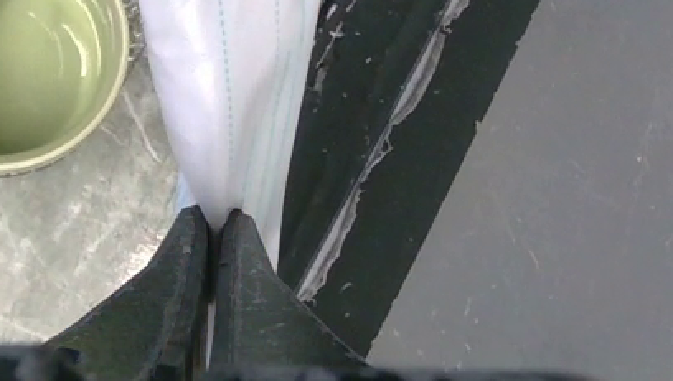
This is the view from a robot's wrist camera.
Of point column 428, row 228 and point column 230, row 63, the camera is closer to point column 230, row 63.
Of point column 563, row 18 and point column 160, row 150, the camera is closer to point column 160, row 150.
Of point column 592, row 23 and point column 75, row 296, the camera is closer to point column 75, row 296.
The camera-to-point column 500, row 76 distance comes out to 43 centimetres.
